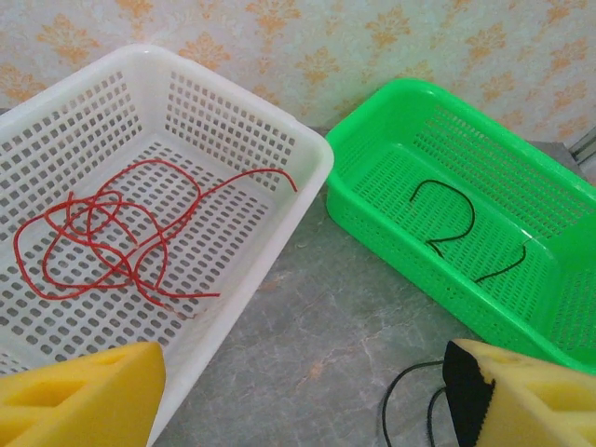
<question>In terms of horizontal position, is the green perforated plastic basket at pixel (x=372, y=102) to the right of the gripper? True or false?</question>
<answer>true</answer>
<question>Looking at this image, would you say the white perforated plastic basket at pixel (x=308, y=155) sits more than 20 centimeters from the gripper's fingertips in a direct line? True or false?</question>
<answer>true</answer>
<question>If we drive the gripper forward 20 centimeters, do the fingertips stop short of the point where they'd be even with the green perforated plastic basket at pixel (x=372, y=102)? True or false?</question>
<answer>true</answer>
